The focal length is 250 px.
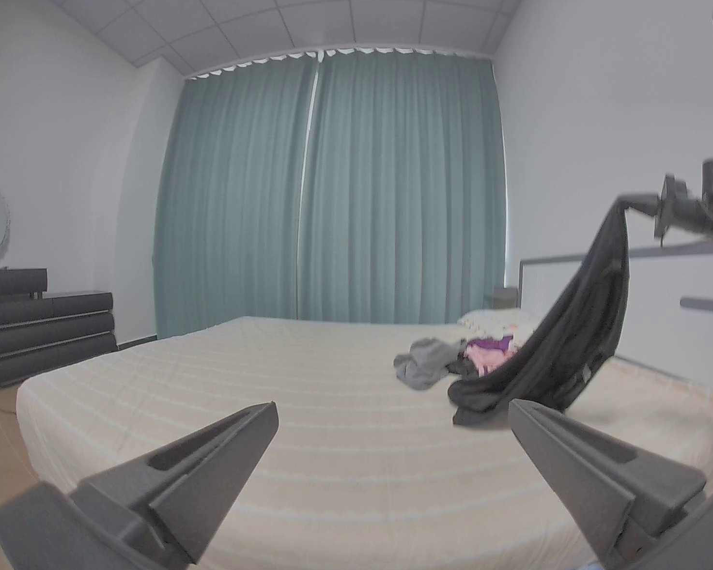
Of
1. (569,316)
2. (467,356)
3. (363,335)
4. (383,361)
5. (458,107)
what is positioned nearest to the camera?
(569,316)

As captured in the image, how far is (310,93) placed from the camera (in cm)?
195.1

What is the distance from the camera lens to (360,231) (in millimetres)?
1957

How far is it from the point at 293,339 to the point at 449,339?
76.5 cm

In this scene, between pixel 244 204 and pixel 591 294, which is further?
pixel 244 204

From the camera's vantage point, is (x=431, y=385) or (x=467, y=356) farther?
(x=467, y=356)

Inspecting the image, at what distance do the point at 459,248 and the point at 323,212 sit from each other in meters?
1.133

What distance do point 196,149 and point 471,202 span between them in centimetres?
264.2

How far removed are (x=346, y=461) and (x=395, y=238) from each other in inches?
67.34

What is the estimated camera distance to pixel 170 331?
226.0cm

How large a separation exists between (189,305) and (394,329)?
1970 millimetres

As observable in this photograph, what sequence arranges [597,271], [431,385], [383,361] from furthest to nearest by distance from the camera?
[383,361], [431,385], [597,271]

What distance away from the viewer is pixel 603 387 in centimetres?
50.6

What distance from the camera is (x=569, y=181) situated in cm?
98.3

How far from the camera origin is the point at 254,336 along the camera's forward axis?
1237mm

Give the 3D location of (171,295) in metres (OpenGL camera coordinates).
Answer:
(-1.850, -0.099, -2.232)

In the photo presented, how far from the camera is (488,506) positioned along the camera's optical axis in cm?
25.5

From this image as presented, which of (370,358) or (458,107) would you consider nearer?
(370,358)

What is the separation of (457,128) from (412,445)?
2.290 metres

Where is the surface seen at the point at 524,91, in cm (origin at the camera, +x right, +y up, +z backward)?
(118.7, 145.1, -129.3)

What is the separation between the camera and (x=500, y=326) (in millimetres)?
1051

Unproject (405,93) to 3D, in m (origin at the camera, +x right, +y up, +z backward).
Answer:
(0.383, 1.701, -1.850)

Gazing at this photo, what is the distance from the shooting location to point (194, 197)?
214.3cm
